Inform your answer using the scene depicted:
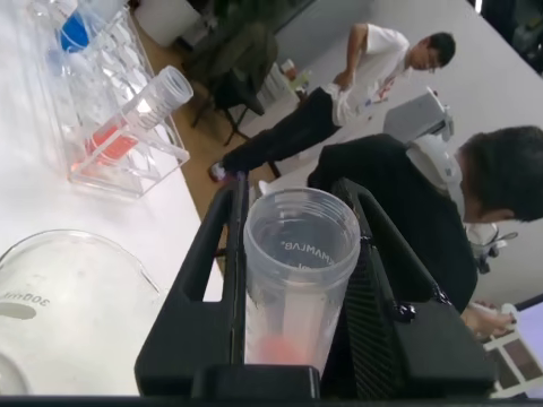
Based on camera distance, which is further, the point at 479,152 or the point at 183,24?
the point at 183,24

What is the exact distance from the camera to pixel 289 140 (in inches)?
93.28

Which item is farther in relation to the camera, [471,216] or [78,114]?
[471,216]

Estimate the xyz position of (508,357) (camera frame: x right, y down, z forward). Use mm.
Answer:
(969, 632, 1504)

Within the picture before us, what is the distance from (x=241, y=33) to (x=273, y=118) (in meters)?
0.952

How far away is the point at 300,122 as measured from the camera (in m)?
2.312

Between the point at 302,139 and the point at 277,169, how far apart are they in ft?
4.270

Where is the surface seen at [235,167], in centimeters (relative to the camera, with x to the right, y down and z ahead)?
(-24.4, -24.1, 250.1)

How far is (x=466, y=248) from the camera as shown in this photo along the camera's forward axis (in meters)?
0.763

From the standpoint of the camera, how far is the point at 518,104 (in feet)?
8.948

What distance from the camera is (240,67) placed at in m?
2.569

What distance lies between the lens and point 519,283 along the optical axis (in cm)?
246.5

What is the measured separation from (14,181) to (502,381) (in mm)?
1820

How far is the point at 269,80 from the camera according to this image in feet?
10.543

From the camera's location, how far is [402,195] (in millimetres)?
798

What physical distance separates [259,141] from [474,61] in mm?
1896

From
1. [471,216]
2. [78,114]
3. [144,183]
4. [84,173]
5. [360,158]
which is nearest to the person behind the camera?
[84,173]

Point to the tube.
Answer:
[294,283]
